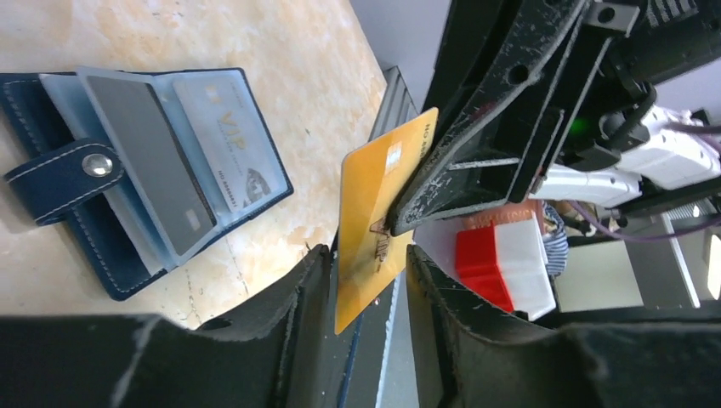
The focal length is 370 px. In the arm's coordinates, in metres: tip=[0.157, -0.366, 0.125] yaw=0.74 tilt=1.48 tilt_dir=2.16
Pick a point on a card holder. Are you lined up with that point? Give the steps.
Card holder: pixel (43, 133)
Where the gripper would land if it went straight down: (366, 251)
Error right in the picture ≈ -0.090 m
Error up in the picture ≈ 0.042 m
Picture right, in the arm's axes = (cos(yaw), sin(yaw)) = (cos(0.74), sin(0.74)) = (0.738, 0.674)
Picture up, in the arm's axes = (-sin(yaw), cos(yaw)) = (-0.674, 0.738)
Move = error right · picture right + error up · picture up = -0.090 · (0.738, 0.674) + 0.042 · (-0.674, 0.738) = (-0.095, -0.030) m
Target = tip + move = (0.157, -0.366) + (-0.095, -0.030) = (0.062, -0.396) m
Length of the move = √((-0.095)² + (-0.030)²) = 0.100 m
Lined up (within 0.02 m)? 0.100 ≥ 0.02, so no
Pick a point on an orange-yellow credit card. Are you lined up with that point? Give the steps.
Orange-yellow credit card: pixel (379, 166)
Where the gripper would land if it went straight down: (366, 251)
Error right in the picture ≈ -0.034 m (measured parallel to the ground, though from here the point appears right of the landing spot)
Error up in the picture ≈ 0.012 m
Picture right, in the arm's axes = (cos(yaw), sin(yaw)) = (cos(0.74), sin(0.74)) = (0.738, 0.674)
Picture up, in the arm's axes = (-sin(yaw), cos(yaw)) = (-0.674, 0.738)
Move = error right · picture right + error up · picture up = -0.034 · (0.738, 0.674) + 0.012 · (-0.674, 0.738) = (-0.033, -0.014) m
Target = tip + move = (0.157, -0.366) + (-0.033, -0.014) = (0.124, -0.380) m
Length of the move = √((-0.033)² + (-0.014)²) = 0.036 m
Lined up (within 0.02 m)? 0.036 ≥ 0.02, so no
